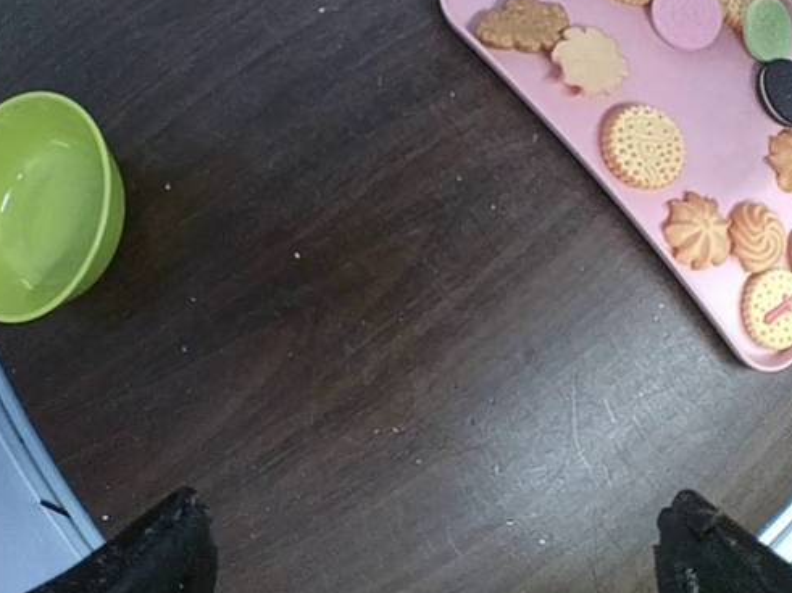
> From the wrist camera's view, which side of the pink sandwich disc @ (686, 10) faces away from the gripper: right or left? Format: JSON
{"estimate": "right"}
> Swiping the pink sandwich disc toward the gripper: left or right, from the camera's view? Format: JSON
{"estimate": "left"}
